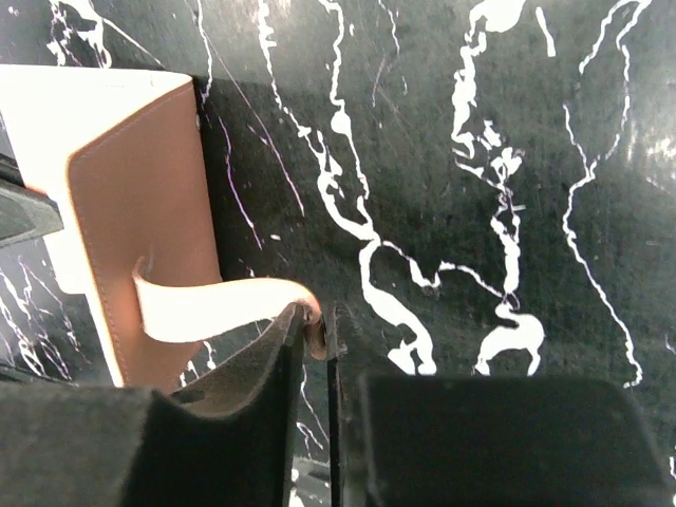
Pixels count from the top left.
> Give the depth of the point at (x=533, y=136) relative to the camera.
The range from the camera to the point at (x=533, y=136) is 12.4 centimetres.
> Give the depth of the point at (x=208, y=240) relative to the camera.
The range from the camera to the point at (x=208, y=240) is 19.8 centimetres.
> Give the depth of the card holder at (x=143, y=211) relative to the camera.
The range from the camera to the card holder at (x=143, y=211) is 15.2 centimetres.
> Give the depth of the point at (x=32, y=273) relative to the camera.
The range from the camera to the point at (x=32, y=273) is 30.9 centimetres.
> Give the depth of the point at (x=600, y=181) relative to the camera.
The range from the camera to the point at (x=600, y=181) is 12.1 centimetres.
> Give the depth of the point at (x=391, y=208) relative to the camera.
The range from the camera to the point at (x=391, y=208) is 15.5 centimetres.
